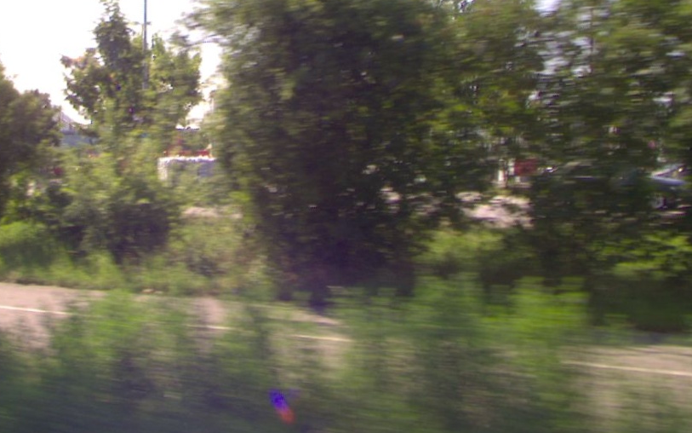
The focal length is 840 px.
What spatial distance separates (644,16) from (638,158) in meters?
1.83

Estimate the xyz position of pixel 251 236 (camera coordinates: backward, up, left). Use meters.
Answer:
(-11.18, -0.26, 1.27)

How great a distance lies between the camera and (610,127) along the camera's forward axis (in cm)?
913

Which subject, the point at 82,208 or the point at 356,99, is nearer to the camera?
the point at 356,99

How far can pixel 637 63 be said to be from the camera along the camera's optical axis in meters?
9.57

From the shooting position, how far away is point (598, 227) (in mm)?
10017

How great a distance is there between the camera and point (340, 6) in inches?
381

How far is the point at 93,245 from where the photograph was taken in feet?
39.4

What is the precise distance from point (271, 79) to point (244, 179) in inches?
51.7

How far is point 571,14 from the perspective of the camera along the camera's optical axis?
404 inches

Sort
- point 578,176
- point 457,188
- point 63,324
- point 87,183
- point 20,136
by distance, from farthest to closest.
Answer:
point 20,136 → point 87,183 → point 457,188 → point 578,176 → point 63,324

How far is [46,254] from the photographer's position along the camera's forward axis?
1171cm

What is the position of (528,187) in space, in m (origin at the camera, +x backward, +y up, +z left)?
(-9.91, 0.33, -1.95)

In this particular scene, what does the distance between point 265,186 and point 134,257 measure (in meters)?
3.33

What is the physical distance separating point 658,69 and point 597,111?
930 mm

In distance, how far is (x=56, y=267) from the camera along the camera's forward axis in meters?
11.4

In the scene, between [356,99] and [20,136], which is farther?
[20,136]

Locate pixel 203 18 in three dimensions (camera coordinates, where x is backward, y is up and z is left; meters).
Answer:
(-9.61, 2.23, 1.66)

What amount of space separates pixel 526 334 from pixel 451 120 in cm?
286

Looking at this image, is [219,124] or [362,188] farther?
[362,188]

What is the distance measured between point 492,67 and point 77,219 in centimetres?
639

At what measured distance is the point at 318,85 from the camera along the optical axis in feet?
31.0

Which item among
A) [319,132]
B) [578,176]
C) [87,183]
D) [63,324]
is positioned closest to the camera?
[63,324]
